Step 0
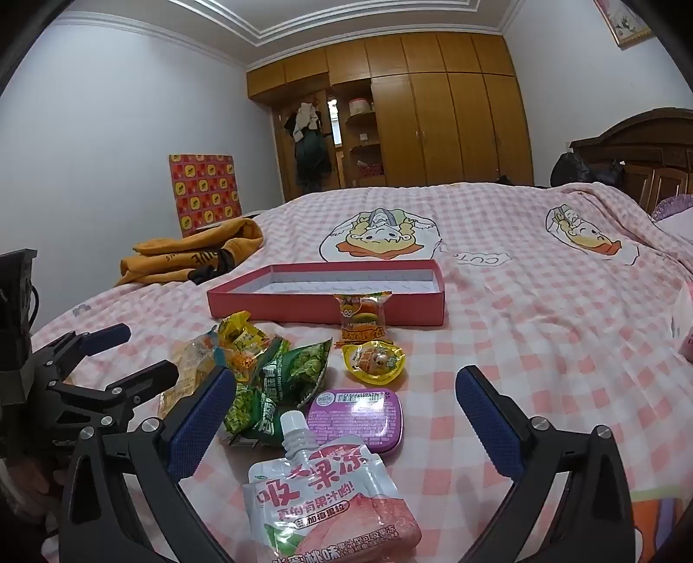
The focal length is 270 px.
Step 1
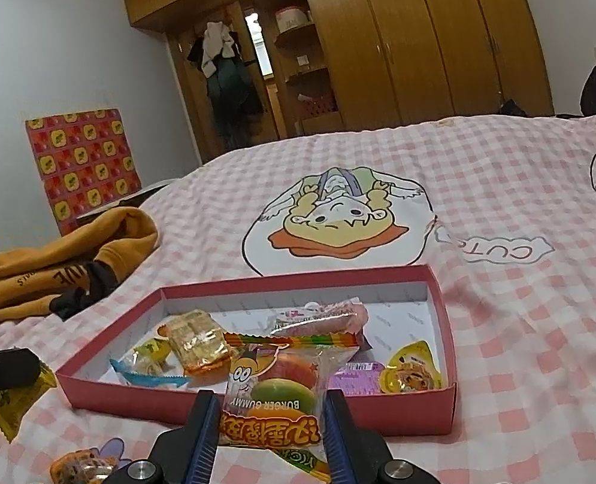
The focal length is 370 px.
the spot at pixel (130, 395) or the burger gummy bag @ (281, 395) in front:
The burger gummy bag @ (281, 395)
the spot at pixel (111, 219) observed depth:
566 mm
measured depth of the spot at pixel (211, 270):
453 mm
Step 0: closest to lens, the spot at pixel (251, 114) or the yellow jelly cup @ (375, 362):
The yellow jelly cup @ (375, 362)
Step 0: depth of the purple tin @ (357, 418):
150 mm
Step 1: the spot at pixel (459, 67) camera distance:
2254 mm
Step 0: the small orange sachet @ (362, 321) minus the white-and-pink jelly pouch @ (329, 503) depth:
145 mm
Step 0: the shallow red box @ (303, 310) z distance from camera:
269 mm
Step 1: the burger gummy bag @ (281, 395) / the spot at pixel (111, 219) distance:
558 mm
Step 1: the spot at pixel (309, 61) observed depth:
2938 mm
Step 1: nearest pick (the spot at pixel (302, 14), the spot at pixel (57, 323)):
The spot at pixel (57, 323)
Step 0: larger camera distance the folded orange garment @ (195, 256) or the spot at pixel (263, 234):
The spot at pixel (263, 234)
